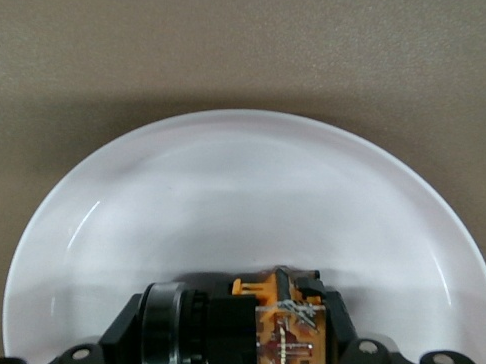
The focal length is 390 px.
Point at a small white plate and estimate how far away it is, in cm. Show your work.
Position in the image: (220, 190)
Endpoints: (23, 235), (477, 249)
Apparent size = √((477 - 23)² + (249 - 235)²) = 454 px
True size ≈ 16.1 cm
Distance from the camera = focal length × true size / apparent size = 390 × 16.1 / 454 = 13.8 cm
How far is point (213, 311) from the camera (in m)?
0.135
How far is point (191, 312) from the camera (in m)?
0.135
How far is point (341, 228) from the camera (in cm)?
14.7
